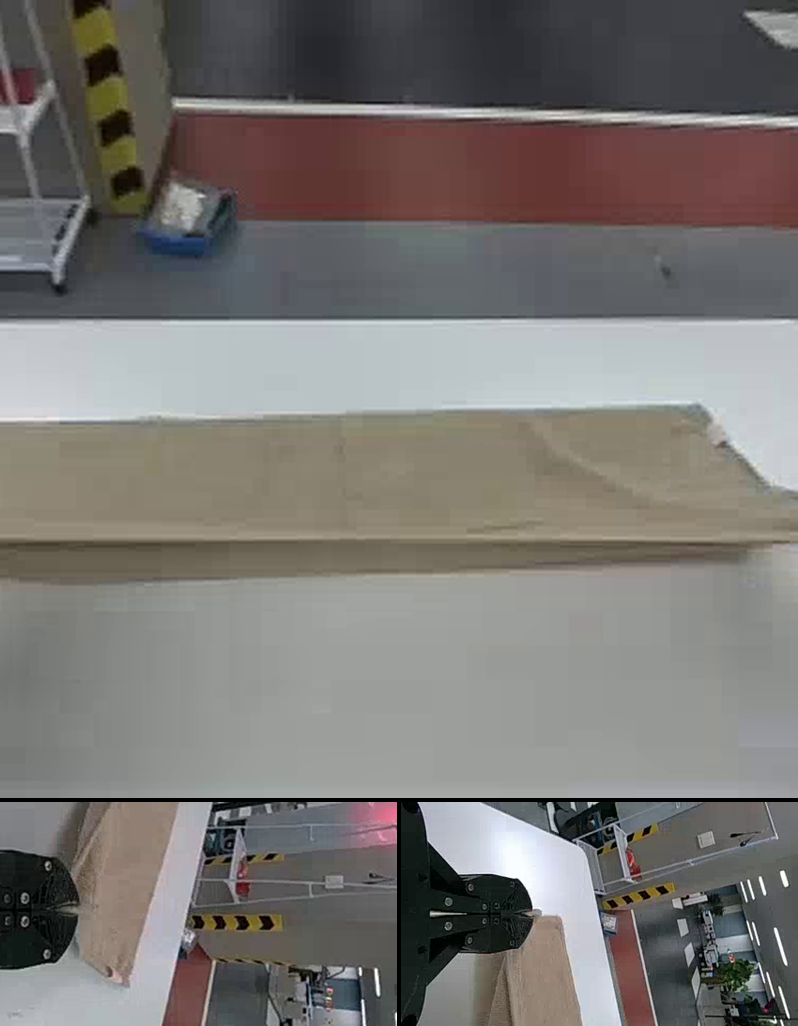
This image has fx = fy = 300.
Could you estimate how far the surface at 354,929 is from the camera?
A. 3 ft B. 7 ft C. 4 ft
B.
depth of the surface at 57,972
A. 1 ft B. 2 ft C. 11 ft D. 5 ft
A.
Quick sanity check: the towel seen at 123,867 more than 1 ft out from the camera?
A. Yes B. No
A.
